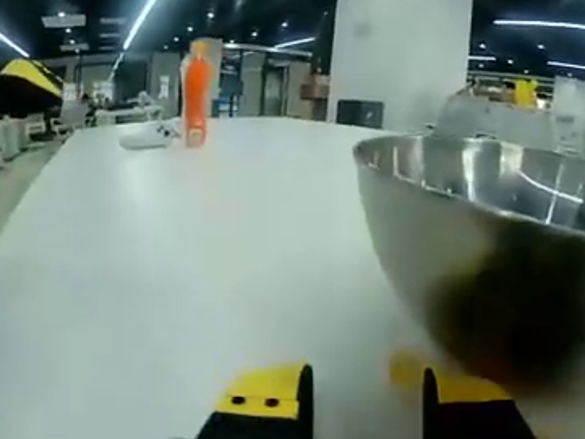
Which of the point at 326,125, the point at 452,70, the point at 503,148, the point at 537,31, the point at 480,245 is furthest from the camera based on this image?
the point at 537,31

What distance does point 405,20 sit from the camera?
2.542 m

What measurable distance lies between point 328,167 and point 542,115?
1973mm

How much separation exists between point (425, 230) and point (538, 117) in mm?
2314

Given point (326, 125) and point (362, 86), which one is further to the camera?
point (362, 86)

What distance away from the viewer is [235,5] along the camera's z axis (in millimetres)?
4839

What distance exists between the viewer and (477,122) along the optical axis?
205.1 centimetres

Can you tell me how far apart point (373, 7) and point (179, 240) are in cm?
333.2

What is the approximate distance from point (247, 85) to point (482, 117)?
492.8cm

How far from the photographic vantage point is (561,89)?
5193mm

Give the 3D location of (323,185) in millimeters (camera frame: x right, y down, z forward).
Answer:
(40, -44, 440)

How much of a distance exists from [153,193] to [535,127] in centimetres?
222.9

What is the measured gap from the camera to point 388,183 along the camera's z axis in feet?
0.275

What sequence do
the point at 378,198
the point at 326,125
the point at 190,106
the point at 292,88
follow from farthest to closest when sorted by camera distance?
the point at 292,88 → the point at 326,125 → the point at 190,106 → the point at 378,198

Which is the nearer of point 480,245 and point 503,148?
point 480,245

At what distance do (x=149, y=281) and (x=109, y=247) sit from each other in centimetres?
7.4

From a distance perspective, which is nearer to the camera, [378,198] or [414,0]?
[378,198]

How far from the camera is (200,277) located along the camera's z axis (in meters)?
0.217

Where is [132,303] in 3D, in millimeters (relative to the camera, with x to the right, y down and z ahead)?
(-97, 49, 183)

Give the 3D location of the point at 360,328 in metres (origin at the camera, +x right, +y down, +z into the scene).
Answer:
(0.033, 0.056, 0.169)

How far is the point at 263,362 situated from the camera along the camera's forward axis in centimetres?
14.6

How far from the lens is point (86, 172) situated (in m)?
0.502

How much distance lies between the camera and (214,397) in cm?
12.4
